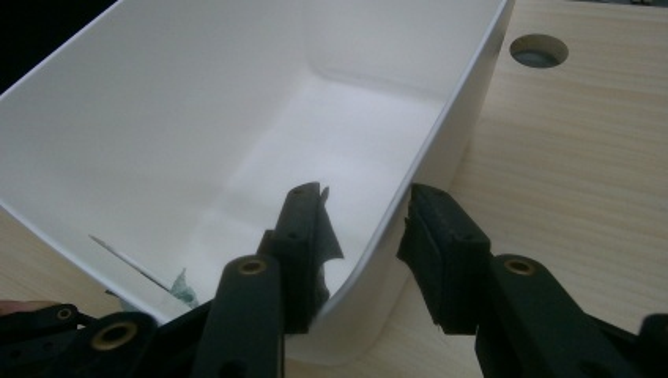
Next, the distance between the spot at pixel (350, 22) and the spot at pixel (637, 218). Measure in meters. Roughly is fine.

0.26

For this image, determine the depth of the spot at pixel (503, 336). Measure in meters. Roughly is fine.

0.06

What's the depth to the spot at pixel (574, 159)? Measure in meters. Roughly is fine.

0.26

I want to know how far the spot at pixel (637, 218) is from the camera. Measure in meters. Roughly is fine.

0.23

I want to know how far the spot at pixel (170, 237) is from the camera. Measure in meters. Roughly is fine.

0.26

